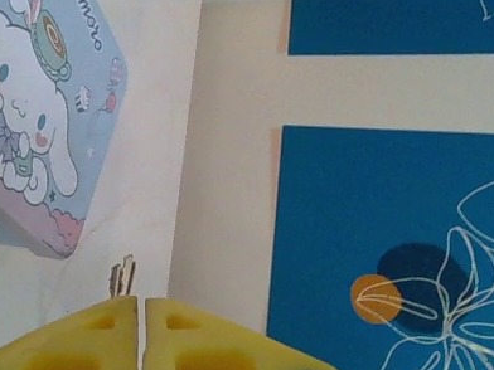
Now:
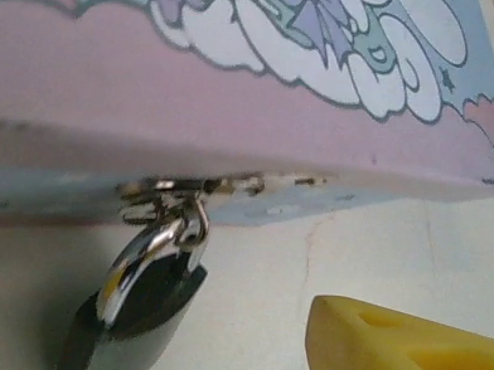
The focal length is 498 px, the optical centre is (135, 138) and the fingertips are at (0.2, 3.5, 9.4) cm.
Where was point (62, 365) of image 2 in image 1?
out of view
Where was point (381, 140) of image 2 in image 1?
[2, 194]
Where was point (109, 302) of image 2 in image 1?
out of view
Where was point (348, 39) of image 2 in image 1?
[12, 156]
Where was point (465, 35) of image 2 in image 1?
[78, 187]
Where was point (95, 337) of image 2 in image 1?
out of view
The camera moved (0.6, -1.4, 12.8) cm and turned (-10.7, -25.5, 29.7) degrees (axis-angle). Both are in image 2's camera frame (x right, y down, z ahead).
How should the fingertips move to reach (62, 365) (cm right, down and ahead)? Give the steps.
In image 1: out of view, so can't triangulate
Estimated depth ≈ 10.0 cm
Right of the camera = (x - centre x) * depth / focal length = (62 - 135) * 10.0 / 498 = -1.5 cm
Down from the camera = (y - centre y) * depth / focal length = (365 - 138) * 10.0 / 498 = 4.6 cm
Offset = (right, down, depth) - fingertips = (-1.5, 4.6, 10.0) - (0.2, 3.5, 9.4) = (-1.7, 1.1, 0.6) cm
Between the fingers? maybe
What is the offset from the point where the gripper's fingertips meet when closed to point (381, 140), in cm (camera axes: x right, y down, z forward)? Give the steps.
In image 1: (2, 194)
Lens distortion: small
Corrected for the turn = (2, 194) rotated by (10.7, 25.5, -29.7) degrees = (239, 104)
Parallax in x = 239 - 381 = -142 px
Pixels from centre = 239 - 135 = 104 px
Depth = (focal length * move right - pixels from centre * move ahead) / parallax = (498 * 0.6 - 104 * 12.8) / (-142) = (298.8 - 1331.2) / (-142) = -1032.4 / (-142) = 7.3 cm
Right of the camera = (x - centre x) * depth / focal length = (381 - 135) * 7.3 / 498 = 3.6 cm
Down from the camera = (y - centre y) * depth / focal length = (140 - 138) * 7.3 / 498 = 0.0 cm
Offset = (right, down, depth) - fingertips = (3.6, 0.0, 7.3) - (0.2, 3.5, 9.4) = (3.4, -3.5, -2.1) cm
Between the fingers? no
